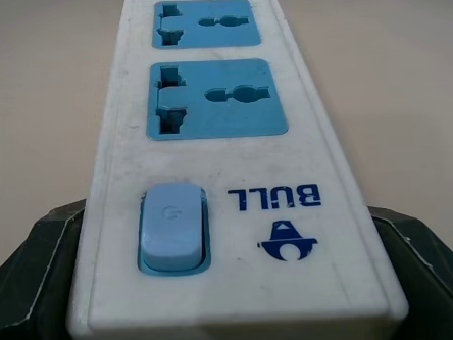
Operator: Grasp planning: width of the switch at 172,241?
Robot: Just about 1.1 cm.
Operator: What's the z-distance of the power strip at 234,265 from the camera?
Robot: 6.6 cm or so.
